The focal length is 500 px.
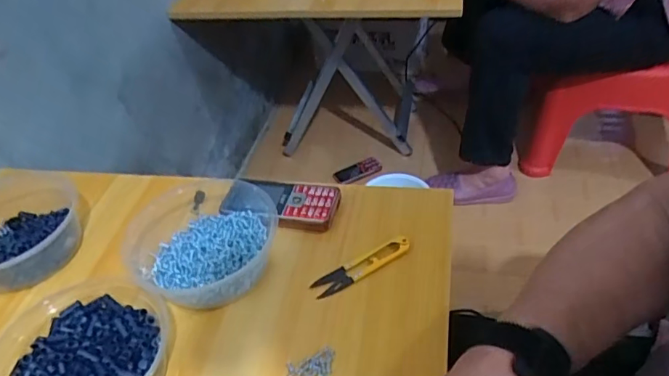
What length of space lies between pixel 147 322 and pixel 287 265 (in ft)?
0.456

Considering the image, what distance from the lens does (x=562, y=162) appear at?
1.326 m

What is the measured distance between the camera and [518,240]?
3.787 feet

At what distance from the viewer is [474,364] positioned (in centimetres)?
27.8

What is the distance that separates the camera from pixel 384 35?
63.96 inches

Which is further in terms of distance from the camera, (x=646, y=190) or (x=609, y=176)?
(x=609, y=176)

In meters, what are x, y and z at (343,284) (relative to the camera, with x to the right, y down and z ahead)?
(0.010, 0.093, 0.480)

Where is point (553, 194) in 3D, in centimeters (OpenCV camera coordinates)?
(57.2, 1.6, 127.0)

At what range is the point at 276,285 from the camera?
1.591 ft

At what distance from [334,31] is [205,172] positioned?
0.528 meters

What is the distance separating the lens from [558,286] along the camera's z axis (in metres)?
0.316

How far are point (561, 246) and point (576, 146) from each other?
1181 millimetres

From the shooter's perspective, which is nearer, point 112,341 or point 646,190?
point 646,190

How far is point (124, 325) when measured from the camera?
426mm

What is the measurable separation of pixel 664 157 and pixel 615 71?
44.5 centimetres

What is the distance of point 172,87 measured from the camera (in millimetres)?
1114

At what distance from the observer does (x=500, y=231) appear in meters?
1.181

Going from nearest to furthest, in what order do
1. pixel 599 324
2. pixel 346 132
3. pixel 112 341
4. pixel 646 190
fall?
1. pixel 599 324
2. pixel 646 190
3. pixel 112 341
4. pixel 346 132

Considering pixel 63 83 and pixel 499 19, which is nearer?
pixel 63 83

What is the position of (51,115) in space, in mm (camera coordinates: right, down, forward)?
(-423, -109, 774)

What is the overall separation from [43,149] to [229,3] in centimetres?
66.5

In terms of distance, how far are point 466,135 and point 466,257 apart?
1.020 ft

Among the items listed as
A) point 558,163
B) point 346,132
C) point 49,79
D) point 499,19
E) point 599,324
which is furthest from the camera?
point 346,132
